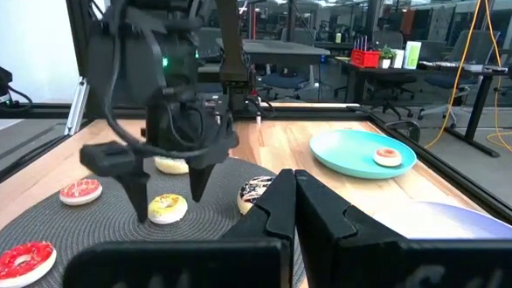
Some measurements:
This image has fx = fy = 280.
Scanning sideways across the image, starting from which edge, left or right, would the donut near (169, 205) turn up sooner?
Left
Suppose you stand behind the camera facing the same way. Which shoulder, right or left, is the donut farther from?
Right
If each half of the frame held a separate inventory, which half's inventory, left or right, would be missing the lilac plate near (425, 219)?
Left
